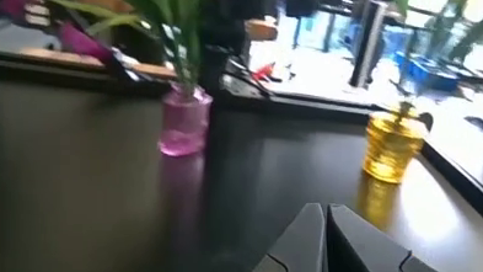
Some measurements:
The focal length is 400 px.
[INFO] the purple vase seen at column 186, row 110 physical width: 5.8 centimeters
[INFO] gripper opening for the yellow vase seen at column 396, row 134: 6.6 centimeters
